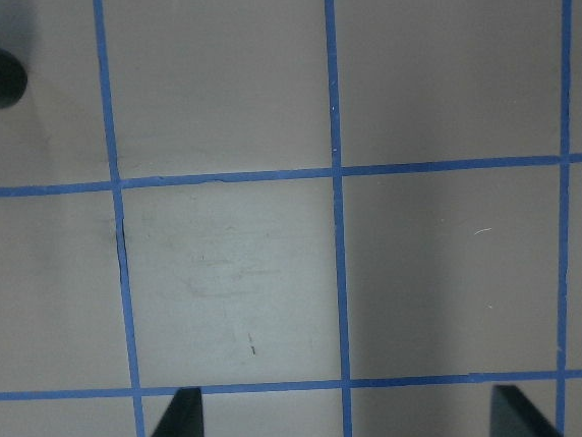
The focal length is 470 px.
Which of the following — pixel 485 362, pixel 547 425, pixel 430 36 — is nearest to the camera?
pixel 547 425

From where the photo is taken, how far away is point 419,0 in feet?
1.581

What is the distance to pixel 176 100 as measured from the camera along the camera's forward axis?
0.508 m

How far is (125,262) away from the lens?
53.0 centimetres

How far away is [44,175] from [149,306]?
0.600 ft

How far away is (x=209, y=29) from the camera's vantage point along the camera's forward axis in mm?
499

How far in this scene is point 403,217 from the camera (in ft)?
1.659

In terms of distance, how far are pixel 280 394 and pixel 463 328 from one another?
21.9 centimetres

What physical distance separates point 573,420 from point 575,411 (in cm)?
1.1

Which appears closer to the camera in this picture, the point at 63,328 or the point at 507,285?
the point at 507,285

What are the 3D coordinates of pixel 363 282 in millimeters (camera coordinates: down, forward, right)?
(71, 516, 80)

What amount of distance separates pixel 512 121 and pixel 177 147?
357mm

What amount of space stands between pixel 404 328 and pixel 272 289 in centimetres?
15.4

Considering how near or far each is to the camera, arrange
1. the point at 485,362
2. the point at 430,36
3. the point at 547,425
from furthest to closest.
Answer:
the point at 485,362 > the point at 430,36 > the point at 547,425

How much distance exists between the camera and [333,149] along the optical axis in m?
0.503

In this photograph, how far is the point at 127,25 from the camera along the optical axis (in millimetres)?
504

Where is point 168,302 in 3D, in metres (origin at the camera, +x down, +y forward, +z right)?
(0.094, 0.532, -0.137)

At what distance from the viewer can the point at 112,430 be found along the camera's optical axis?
0.552m

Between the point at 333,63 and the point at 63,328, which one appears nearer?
the point at 333,63

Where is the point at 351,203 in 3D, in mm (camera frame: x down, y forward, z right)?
(-16, 508, 66)

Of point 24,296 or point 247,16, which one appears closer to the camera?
point 247,16

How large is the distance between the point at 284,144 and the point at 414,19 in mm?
185

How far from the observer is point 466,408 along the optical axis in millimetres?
523
